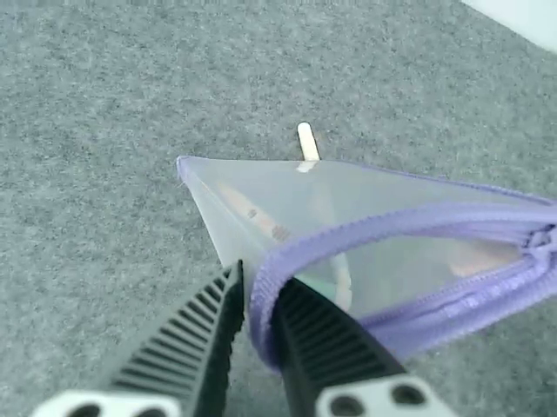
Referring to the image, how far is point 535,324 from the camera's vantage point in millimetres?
354

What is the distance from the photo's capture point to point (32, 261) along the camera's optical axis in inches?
10.57

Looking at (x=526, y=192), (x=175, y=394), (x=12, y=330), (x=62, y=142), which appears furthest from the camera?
(x=526, y=192)

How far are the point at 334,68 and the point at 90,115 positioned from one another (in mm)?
218

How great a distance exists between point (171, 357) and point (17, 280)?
23.2 centimetres

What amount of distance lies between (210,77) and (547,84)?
37.3cm

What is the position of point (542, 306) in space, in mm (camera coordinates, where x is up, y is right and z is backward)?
(-89, 243, -360)

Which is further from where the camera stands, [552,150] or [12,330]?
[552,150]

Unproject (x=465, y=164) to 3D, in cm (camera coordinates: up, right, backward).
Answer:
(4.3, 18.1, -38.0)

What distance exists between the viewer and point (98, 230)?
0.932 feet

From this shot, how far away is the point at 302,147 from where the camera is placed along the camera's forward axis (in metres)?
0.335

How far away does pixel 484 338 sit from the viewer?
0.338 meters

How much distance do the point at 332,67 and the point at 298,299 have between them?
0.308 meters

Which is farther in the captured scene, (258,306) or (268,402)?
(268,402)

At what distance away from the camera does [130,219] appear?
11.48 inches

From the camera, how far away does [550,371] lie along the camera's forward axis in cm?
34.4

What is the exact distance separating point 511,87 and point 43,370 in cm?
49.5

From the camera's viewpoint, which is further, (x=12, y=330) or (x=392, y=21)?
(x=392, y=21)

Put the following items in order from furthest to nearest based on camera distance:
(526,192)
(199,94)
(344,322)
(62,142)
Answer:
(526,192) → (199,94) → (62,142) → (344,322)

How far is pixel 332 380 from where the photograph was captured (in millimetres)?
82

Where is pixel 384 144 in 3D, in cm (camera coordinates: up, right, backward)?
(6.0, 9.9, -36.4)

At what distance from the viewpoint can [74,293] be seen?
0.886 feet

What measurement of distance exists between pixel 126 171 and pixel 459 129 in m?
0.312
